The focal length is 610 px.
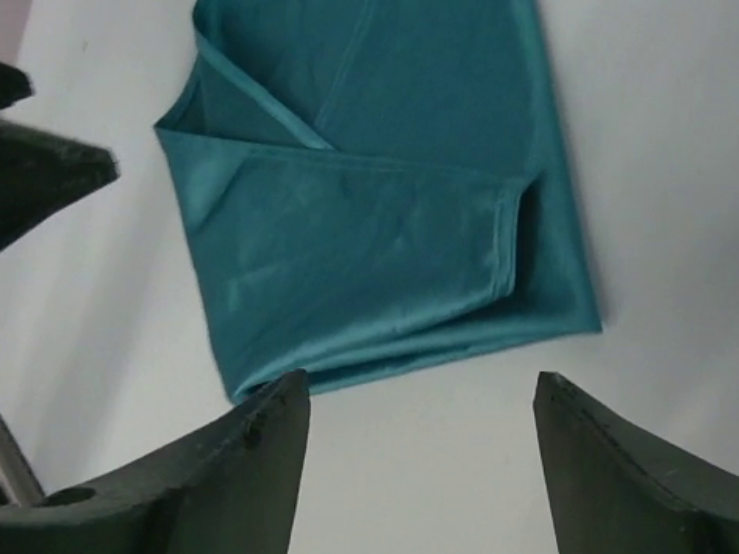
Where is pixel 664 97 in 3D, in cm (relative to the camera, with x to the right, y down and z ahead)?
(11.0, -6.7, 21.7)

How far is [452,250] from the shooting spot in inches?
10.12

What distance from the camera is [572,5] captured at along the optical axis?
0.242 metres

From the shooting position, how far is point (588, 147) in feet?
0.769

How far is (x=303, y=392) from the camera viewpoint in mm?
139

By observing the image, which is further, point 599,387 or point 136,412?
point 136,412

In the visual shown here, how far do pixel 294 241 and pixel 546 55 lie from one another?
150 millimetres

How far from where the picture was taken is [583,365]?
9.03 inches

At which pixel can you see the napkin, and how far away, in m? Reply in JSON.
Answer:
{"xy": [372, 214], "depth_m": 0.290}

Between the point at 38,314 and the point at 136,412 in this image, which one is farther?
the point at 38,314

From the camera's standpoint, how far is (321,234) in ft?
1.010

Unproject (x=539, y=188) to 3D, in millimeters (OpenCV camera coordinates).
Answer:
(69, -36, 241)

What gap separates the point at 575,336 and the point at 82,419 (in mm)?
394

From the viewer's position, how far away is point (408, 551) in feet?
0.911

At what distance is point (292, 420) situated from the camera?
128 millimetres

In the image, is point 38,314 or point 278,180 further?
point 38,314

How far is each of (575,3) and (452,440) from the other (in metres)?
0.191

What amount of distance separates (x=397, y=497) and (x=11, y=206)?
0.652ft
